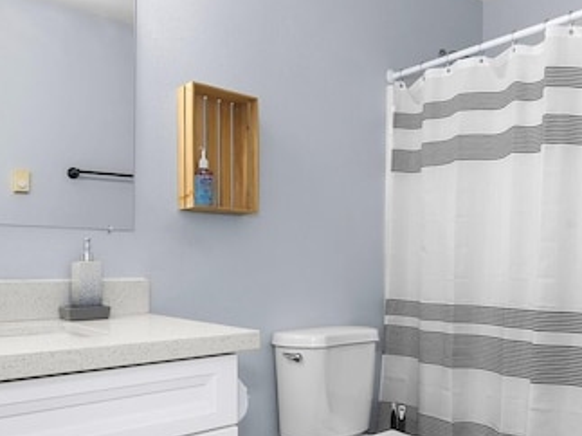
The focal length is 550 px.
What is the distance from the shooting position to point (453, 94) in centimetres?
220

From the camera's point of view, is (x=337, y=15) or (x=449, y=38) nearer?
(x=337, y=15)

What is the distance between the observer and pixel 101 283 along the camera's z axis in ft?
4.81

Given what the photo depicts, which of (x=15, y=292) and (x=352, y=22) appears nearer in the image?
(x=15, y=292)

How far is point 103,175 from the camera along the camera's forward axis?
1574 mm

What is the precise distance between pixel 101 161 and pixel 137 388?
2.55ft

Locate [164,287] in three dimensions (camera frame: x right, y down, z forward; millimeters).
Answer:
(-386, 216, 1659)

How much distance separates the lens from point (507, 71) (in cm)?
205

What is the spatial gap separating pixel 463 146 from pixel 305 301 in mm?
837

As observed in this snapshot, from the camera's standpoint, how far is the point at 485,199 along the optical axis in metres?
2.06

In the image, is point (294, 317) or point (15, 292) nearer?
point (15, 292)

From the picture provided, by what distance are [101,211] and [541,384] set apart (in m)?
1.50

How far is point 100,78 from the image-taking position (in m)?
1.59

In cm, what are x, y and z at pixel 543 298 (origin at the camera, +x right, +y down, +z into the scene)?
(84, 27, 183)

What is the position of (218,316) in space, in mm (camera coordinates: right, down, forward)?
(-238, 327, 1781)

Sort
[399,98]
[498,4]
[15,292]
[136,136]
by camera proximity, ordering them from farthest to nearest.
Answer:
[498,4] → [399,98] → [136,136] → [15,292]

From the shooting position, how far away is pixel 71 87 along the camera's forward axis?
1.55m

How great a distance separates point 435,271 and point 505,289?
0.30 m

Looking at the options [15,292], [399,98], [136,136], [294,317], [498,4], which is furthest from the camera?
[498,4]

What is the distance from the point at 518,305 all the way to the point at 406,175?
28.3 inches

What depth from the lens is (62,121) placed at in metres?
1.53

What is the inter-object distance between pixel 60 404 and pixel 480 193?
5.42 ft

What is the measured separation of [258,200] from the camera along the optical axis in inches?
73.3
